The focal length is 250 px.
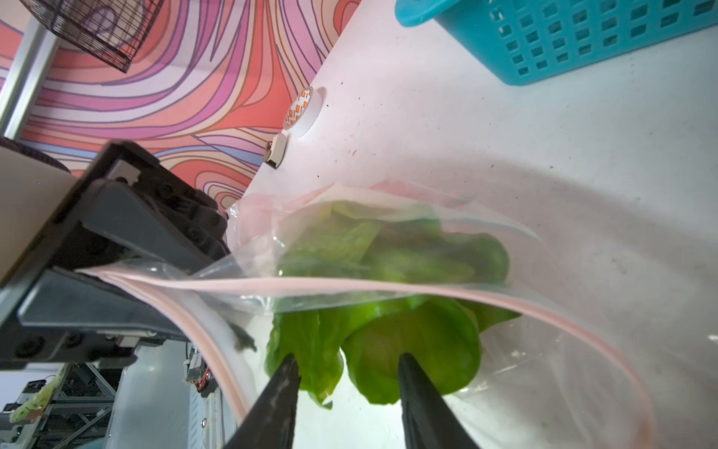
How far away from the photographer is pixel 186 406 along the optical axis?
391 millimetres

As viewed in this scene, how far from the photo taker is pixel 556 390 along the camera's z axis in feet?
0.411

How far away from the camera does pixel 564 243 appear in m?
0.142

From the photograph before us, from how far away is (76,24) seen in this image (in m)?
0.401

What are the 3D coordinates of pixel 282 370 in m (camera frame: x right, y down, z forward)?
(-0.021, 0.044, 0.081)

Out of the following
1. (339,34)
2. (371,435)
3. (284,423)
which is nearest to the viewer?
(284,423)

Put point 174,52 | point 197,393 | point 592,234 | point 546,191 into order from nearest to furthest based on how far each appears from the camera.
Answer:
point 592,234 < point 546,191 < point 197,393 < point 174,52

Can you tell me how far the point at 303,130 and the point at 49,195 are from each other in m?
0.394

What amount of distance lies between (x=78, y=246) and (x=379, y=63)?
39.1cm

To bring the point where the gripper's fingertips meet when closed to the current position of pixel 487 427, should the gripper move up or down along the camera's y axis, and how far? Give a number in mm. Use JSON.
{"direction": "down", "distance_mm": 55}

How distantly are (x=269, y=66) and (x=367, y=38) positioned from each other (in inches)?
9.64

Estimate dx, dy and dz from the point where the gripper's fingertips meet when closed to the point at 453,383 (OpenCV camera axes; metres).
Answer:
(0.049, 0.019, 0.022)

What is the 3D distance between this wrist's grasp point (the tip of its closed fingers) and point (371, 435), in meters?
0.127

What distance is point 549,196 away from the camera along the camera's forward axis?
0.155 m

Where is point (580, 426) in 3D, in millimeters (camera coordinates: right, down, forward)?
(108, 87, 116)

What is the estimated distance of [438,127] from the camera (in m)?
0.242

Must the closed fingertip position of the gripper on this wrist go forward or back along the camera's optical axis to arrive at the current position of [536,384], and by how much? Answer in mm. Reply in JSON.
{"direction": "forward", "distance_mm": 36}

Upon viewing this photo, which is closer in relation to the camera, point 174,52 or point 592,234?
point 592,234

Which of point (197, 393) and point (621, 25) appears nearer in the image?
point (621, 25)

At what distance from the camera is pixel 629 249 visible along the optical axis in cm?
12.3

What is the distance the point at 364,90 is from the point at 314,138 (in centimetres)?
11.3

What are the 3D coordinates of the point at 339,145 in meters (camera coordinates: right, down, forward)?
(-0.010, -0.106, 0.365)

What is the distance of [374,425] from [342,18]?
0.710 meters

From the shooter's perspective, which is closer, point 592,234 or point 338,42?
point 592,234

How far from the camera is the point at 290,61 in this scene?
57.7cm

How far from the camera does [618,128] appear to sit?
0.144 meters

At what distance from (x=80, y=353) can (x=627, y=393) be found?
25.7cm
